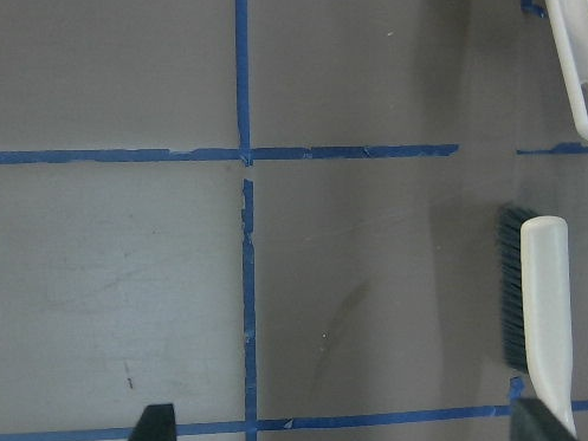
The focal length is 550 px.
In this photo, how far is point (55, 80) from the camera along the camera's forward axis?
0.44m

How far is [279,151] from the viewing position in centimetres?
46.2

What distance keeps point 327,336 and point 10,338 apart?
26.7 cm

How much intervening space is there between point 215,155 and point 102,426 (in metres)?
0.25

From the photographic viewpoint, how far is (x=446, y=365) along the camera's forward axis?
19.40 inches

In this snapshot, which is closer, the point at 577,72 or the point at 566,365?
the point at 577,72

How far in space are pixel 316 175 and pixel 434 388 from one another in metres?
0.22

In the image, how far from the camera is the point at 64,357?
464mm

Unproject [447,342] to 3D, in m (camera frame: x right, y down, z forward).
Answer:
(0.137, 0.109, 0.491)

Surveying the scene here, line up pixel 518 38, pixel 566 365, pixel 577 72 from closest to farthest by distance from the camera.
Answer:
pixel 577 72 → pixel 566 365 → pixel 518 38

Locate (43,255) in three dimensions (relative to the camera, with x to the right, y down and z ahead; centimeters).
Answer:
(-20.7, 2.9, 45.4)

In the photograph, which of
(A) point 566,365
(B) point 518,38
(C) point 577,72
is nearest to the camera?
(C) point 577,72

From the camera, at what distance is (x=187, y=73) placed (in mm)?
450

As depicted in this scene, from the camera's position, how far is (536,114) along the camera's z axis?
0.48m

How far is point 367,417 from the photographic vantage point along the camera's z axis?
49.1cm

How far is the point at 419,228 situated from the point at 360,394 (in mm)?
156

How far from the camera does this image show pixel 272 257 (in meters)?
0.47

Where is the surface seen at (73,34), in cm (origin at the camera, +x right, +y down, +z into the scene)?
(-17.6, -14.9, 44.0)

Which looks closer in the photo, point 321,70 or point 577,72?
point 577,72

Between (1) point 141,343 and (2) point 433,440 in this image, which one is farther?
(2) point 433,440

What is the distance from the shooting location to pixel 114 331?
46.5cm

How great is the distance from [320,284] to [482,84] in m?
0.22

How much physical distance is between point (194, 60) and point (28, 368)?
0.29 metres
